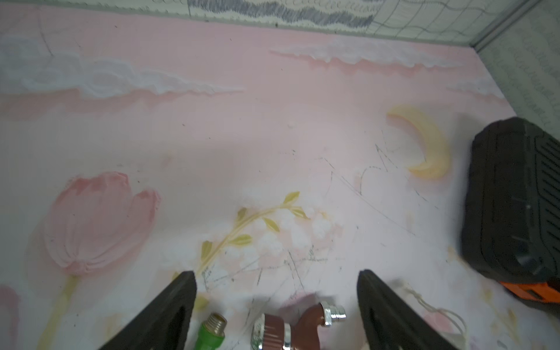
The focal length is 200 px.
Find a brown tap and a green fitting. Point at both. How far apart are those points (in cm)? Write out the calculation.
Brown tap: pixel (275, 336), depth: about 20.1 cm
Green fitting: pixel (211, 332), depth: about 20.4 cm
Difference across the image: about 6.7 cm
Depth difference = 20.4 - 20.1 = 0.3 cm
Distance = sqrt(difference across the image^2 + depth difference^2) = sqrt(6.7^2 + 0.3^2) = 6.7 cm
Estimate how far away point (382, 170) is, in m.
0.339
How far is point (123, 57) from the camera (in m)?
0.310
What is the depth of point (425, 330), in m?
0.060
